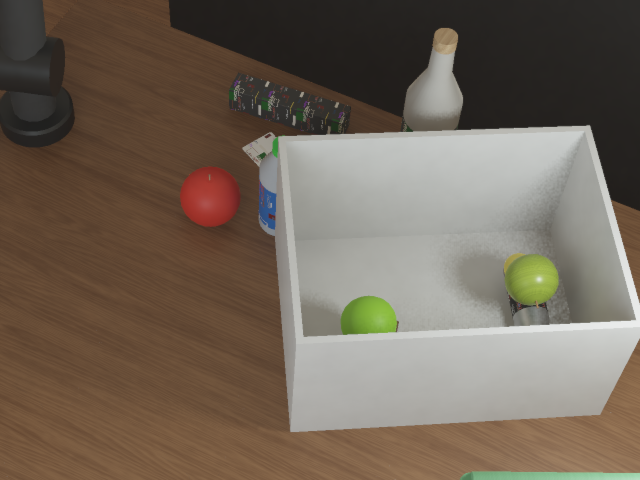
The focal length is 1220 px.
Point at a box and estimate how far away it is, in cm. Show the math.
Position in the image: (288, 106)
Edges: (229, 89), (348, 125)
Span in the image = sqrt((348 - 229)**2 + (125 - 89)**2) = 124 px
Real span ~ 18.4 cm
Depth = focal length * real span / span in the image = 1220 * 18.4 / 124 = 181.0 cm
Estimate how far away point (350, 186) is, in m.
1.610
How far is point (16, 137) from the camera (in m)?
1.760
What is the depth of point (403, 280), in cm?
167.2
